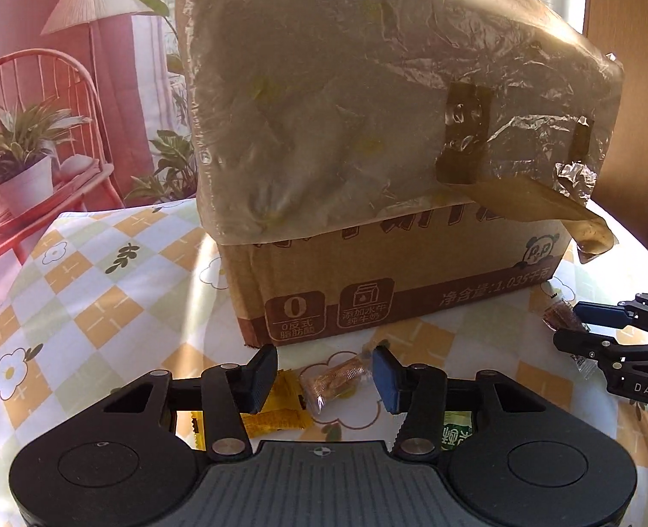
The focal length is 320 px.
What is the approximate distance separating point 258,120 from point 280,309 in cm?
10.8

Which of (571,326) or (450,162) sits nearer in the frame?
(450,162)

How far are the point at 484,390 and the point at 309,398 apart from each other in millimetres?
126

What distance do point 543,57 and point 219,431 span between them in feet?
0.658

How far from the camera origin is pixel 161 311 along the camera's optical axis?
0.762 feet

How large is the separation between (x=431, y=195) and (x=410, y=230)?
0.085 feet

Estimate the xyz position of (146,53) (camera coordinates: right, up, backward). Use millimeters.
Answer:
(-406, 489, -538)

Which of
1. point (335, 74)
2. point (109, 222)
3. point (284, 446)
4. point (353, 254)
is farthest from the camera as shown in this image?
point (109, 222)

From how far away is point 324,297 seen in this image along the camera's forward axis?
0.185 meters

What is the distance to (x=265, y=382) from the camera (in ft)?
0.376

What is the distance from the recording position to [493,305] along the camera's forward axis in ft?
0.790

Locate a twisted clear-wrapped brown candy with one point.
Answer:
[335,381]

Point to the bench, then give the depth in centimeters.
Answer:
(114, 295), 24.3 centimeters

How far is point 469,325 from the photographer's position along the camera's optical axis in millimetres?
226

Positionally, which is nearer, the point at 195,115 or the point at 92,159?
the point at 195,115

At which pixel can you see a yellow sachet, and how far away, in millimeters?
(277, 409), 166 millimeters

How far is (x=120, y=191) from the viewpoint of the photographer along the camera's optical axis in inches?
25.42

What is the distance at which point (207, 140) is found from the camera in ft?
0.374

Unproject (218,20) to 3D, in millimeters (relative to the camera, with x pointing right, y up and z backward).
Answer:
(-36, 85, -84)

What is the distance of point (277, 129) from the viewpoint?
11.7cm
